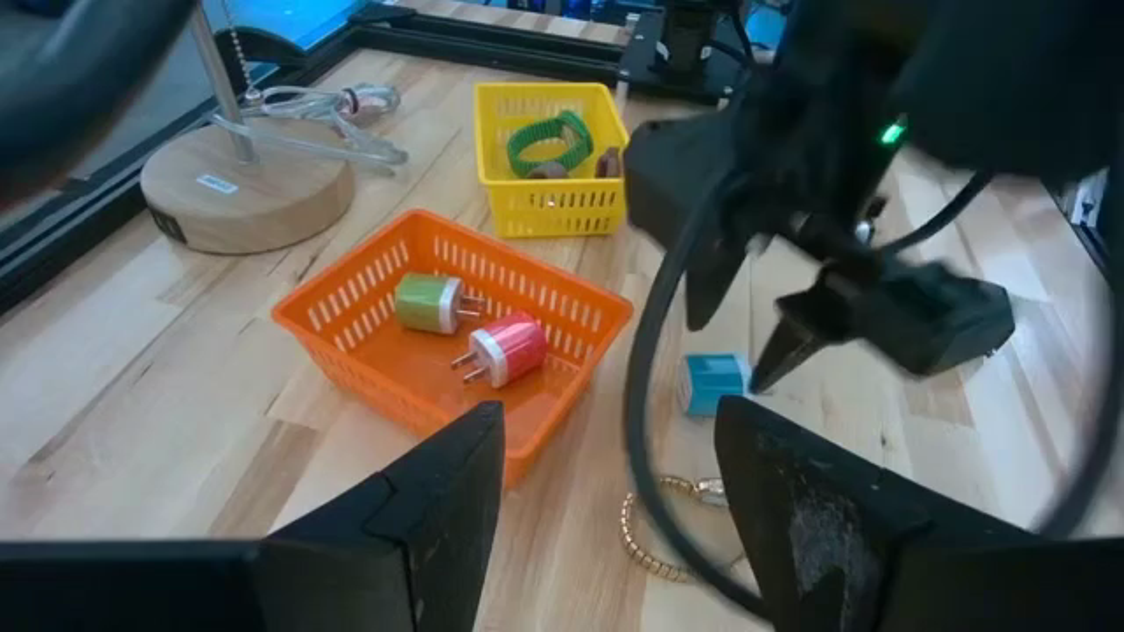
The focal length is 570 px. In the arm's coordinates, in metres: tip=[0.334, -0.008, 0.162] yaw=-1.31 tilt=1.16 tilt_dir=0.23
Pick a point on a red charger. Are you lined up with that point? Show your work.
Red charger: at (504, 353)
Going straight down, the gripper lands: below the image
Offset right in the image ≈ -0.036 m
Offset up in the image ≈ 0.146 m
Image right, in the arm's axes = (cos(yaw), sin(yaw)) = (cos(-1.31), sin(-1.31)) = (0.258, -0.966)
Image up, in the arm's axes = (-sin(yaw), cos(yaw)) = (0.966, 0.258)
Move = offset right × image right + offset up × image up = -0.036 × (0.258, -0.966) + 0.146 × (0.966, 0.258) = (0.132, 0.072) m
New position = tip + move = (0.334, -0.008) + (0.132, 0.072) = (0.466, 0.064) m
Length of the move = √(0.132² + 0.072²) = 0.150 m
Lined up (within 0.02 m)? 0.150 ≥ 0.02, so no
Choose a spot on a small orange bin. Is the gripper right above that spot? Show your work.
Small orange bin: at (545, 290)
Going straight down, the gripper lands: below the image
Offset right in the image ≈ -0.015 m
Offset up in the image ≈ 0.183 m
Image right, in the arm's axes = (cos(yaw), sin(yaw)) = (cos(-1.31), sin(-1.31)) = (0.258, -0.966)
Image up, in the arm's axes = (-sin(yaw), cos(yaw)) = (0.966, 0.258)
Move = offset right × image right + offset up × image up = -0.015 × (0.258, -0.966) + 0.183 × (0.966, 0.258) = (0.173, 0.062) m
New position = tip + move = (0.334, -0.008) + (0.173, 0.062) = (0.507, 0.054) m
Length of the move = √(0.173² + 0.062²) = 0.184 m
Lined up (within 0.02 m)? 0.184 ≥ 0.02, so no
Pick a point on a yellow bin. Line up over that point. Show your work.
Yellow bin: at (575, 204)
Going straight down, the gripper lands: below the image
Offset right in the image ≈ 0.003 m
Offset up in the image ≈ 0.284 m
Image right, in the arm's axes = (cos(yaw), sin(yaw)) = (cos(-1.31), sin(-1.31)) = (0.258, -0.966)
Image up, in the arm's axes = (-sin(yaw), cos(yaw)) = (0.966, 0.258)
Move = offset right × image right + offset up × image up = 0.003 × (0.258, -0.966) + 0.284 × (0.966, 0.258) = (0.275, 0.070) m
New position = tip + move = (0.334, -0.008) + (0.275, 0.070) = (0.609, 0.062) m
Length of the move = √(0.275² + 0.070²) = 0.284 m
Lined up before moving (within 0.02 m)? 0.284 ≥ 0.02, so no
